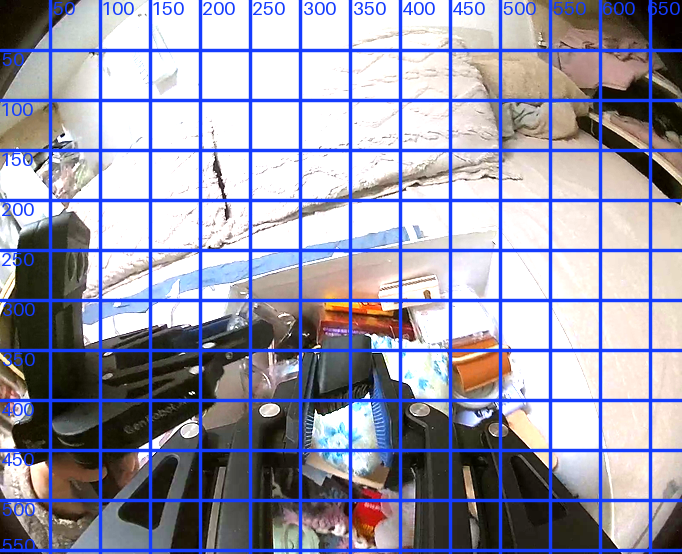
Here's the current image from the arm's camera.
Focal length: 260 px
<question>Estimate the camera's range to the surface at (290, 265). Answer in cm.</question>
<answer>39.0</answer>
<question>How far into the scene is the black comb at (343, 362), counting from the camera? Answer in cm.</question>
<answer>11.0</answer>
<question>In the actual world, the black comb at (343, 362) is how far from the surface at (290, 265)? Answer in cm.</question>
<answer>30.0</answer>
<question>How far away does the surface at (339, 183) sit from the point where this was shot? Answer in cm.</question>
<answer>49.1</answer>
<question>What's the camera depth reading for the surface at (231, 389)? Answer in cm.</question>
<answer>20.0</answer>
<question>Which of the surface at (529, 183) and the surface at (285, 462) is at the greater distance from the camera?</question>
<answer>surface at (529, 183)</answer>
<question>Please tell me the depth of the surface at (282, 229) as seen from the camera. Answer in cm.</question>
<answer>51.8</answer>
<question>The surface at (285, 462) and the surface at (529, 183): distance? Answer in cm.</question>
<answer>61.1</answer>
